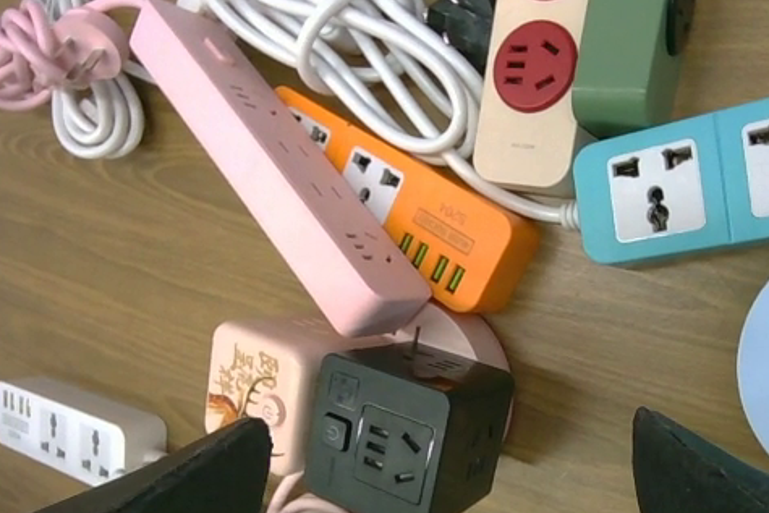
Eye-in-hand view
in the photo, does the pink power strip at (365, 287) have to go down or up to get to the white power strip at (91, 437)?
Down
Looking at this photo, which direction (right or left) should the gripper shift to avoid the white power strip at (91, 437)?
Right
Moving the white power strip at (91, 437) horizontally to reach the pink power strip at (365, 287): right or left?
Right
